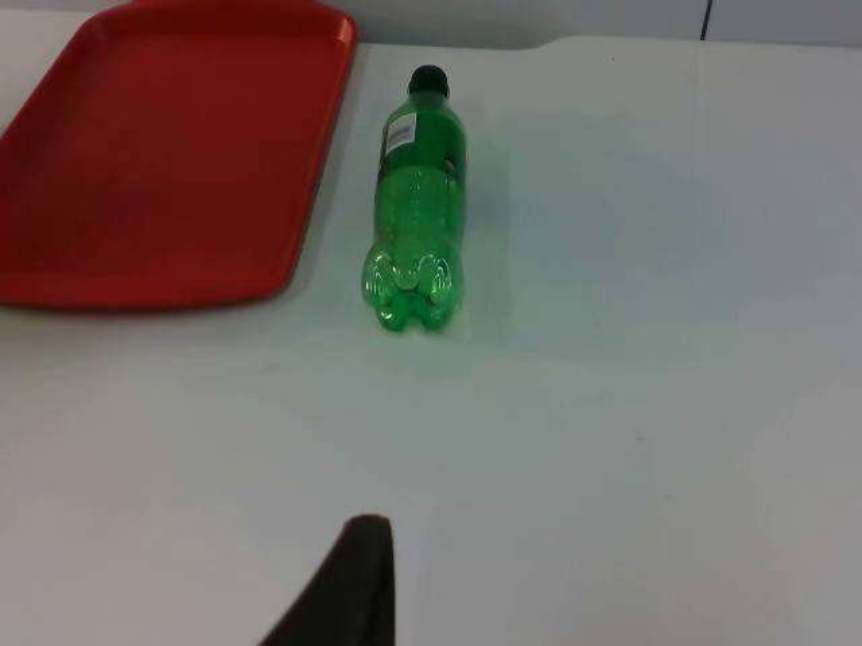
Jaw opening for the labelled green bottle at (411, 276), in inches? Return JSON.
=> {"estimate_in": 2.2}
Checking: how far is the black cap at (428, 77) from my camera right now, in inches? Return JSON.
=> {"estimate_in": 24.2}
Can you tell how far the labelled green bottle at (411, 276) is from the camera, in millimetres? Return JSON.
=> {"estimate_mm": 479}
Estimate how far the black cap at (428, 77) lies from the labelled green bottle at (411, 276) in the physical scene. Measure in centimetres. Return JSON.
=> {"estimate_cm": 20.9}
